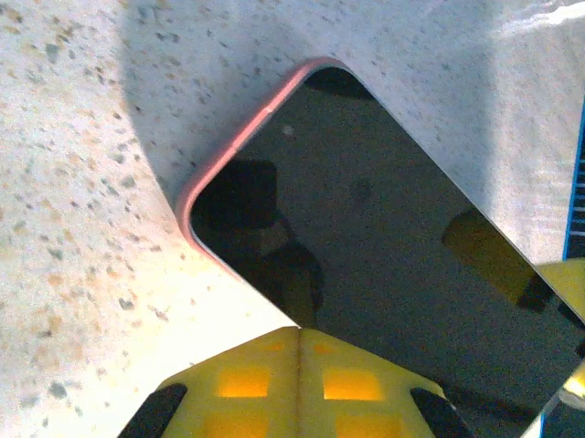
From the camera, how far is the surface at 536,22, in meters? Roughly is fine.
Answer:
0.33 meters
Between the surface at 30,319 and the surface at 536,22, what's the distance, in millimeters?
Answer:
428 millimeters
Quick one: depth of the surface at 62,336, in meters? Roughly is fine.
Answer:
0.09 meters
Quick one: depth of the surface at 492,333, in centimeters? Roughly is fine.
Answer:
14 centimeters
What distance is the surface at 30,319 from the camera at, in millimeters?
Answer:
88 millimeters
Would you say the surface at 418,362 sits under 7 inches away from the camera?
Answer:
yes
